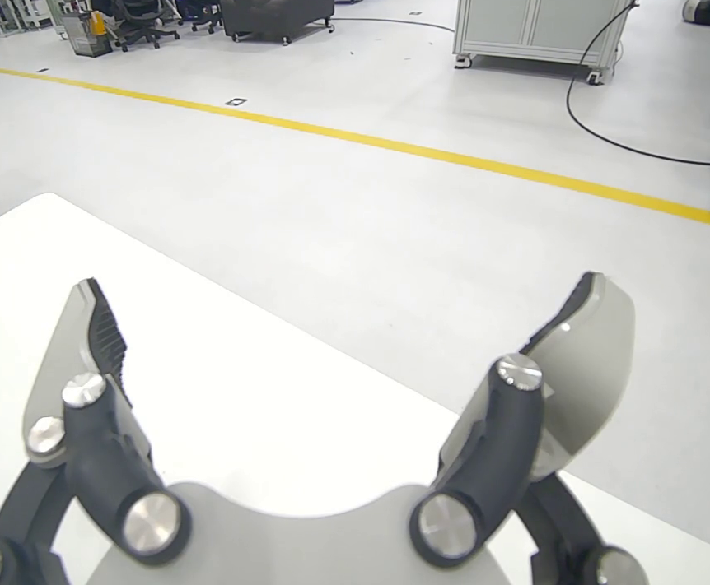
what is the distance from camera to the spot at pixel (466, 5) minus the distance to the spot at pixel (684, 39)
-0.61 metres
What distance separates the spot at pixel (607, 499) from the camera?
0.31 metres
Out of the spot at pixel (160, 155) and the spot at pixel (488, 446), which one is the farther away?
The spot at pixel (160, 155)
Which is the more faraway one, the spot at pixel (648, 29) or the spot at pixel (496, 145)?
The spot at pixel (648, 29)
